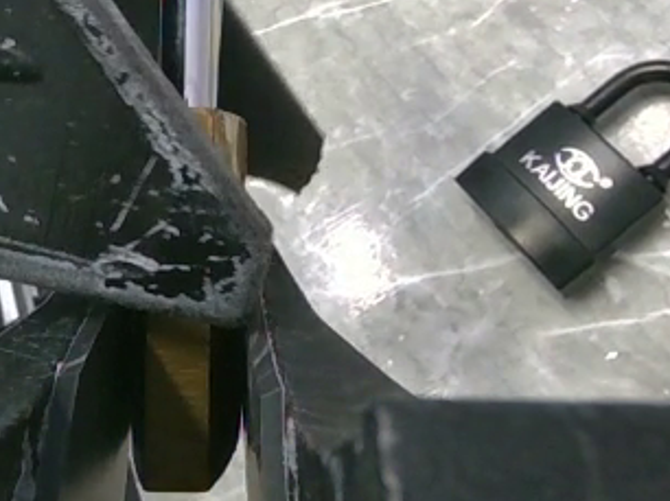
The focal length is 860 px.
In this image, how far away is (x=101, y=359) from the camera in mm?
92

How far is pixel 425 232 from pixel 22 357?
276 mm

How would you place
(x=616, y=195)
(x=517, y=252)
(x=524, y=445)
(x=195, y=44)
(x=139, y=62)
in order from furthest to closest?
(x=517, y=252) > (x=616, y=195) > (x=195, y=44) > (x=139, y=62) > (x=524, y=445)

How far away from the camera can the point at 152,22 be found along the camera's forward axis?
17.0 centimetres

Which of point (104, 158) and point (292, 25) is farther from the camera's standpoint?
point (292, 25)

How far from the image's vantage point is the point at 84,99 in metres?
0.090

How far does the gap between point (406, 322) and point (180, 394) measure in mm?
274

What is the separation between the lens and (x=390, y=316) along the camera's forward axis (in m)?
0.355

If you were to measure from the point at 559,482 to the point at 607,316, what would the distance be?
30.0cm

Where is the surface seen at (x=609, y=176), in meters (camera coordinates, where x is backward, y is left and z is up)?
(-0.305, -0.092, 0.026)

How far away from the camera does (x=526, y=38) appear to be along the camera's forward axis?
1.166 feet

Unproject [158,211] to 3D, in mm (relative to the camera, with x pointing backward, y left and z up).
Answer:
(-94, 20, 4)

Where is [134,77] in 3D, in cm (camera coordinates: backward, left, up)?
(-8.9, 2.1, 1.9)

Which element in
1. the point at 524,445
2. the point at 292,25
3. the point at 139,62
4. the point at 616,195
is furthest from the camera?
the point at 292,25

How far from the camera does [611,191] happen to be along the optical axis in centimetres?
30.5

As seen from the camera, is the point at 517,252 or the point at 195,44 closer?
the point at 195,44

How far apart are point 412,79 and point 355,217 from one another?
0.065 meters

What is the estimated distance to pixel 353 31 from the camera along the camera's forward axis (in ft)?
1.284

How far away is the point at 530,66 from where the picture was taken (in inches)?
13.86

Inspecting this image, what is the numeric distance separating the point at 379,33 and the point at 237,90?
225 millimetres

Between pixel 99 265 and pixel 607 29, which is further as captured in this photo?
pixel 607 29

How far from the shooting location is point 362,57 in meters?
0.386

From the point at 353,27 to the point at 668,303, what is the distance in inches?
6.94
